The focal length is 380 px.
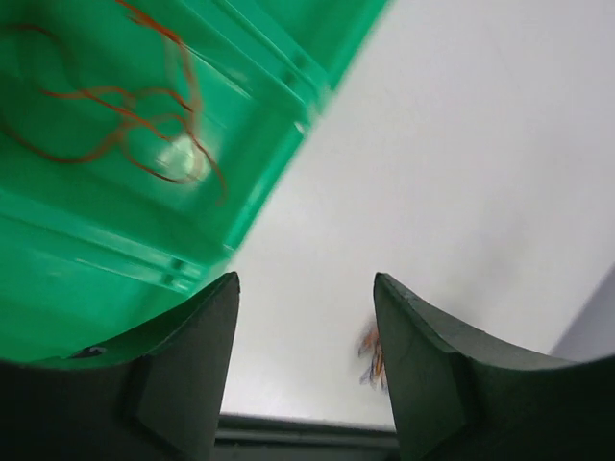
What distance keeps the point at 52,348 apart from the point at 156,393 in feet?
0.79

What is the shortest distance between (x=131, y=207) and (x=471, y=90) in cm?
32.5

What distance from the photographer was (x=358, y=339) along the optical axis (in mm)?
433

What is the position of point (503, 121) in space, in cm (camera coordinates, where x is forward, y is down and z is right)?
(40.9, -12.6, 21.1)

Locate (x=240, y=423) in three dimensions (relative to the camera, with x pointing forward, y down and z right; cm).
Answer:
(39.2, 19.5, -7.3)

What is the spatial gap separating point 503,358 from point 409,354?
0.104 feet

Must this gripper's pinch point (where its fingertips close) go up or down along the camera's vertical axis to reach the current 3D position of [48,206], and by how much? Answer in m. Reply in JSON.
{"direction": "up", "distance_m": 0.030}

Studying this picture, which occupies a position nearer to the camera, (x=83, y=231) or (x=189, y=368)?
(x=189, y=368)

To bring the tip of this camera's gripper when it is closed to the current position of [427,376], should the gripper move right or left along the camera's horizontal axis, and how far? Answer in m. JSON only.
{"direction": "right", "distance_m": 0.027}

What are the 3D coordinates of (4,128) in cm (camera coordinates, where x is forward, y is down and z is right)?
(19.9, -5.8, -16.3)

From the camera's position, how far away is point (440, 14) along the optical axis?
0.31 m

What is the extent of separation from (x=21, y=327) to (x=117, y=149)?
0.13 m

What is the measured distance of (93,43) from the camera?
20.4 centimetres

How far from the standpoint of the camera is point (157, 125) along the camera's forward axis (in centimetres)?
23.6

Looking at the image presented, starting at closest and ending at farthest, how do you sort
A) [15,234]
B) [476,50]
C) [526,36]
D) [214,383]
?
[214,383], [15,234], [476,50], [526,36]

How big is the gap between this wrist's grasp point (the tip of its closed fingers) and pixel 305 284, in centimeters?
20.8

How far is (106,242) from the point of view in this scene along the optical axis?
6.81 inches

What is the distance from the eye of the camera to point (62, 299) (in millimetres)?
249

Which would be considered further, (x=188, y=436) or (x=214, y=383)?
(x=214, y=383)

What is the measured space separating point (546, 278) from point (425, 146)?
424mm

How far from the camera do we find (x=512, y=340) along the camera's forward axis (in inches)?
26.13

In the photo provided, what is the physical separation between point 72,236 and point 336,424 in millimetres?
426

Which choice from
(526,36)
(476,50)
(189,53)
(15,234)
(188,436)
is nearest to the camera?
(188,436)

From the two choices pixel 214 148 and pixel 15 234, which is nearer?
pixel 15 234

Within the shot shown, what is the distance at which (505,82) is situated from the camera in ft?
1.27

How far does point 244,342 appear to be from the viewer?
347mm

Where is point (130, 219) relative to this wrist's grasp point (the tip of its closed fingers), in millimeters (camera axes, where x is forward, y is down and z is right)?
(52, -26, -95)
